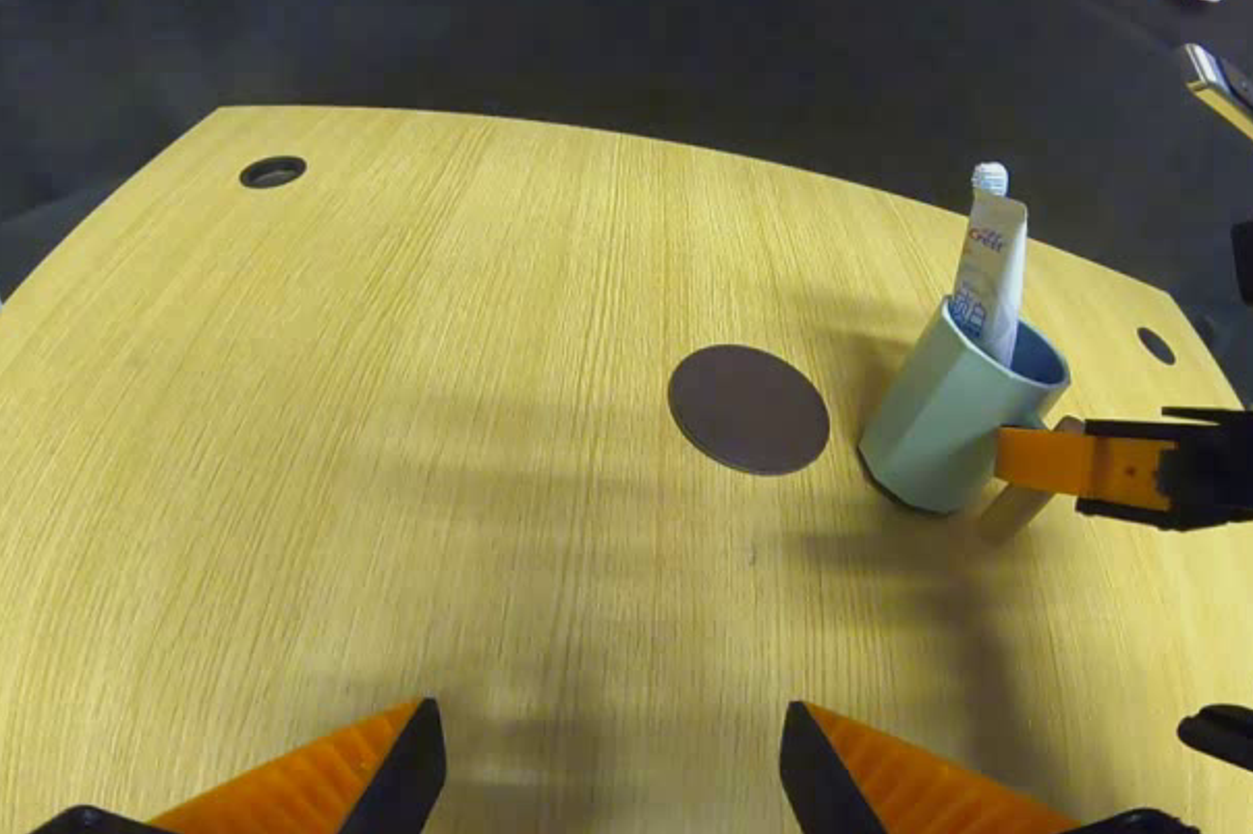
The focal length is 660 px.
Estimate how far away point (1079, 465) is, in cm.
20.6
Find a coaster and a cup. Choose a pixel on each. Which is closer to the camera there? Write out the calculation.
Coaster: pixel (752, 409), depth ~ 32.7 cm
Cup: pixel (949, 411), depth ~ 26.1 cm
Compare the depths: 26.1 < 32.7
Closer: cup
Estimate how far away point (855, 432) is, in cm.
33.1
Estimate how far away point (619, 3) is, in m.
0.400
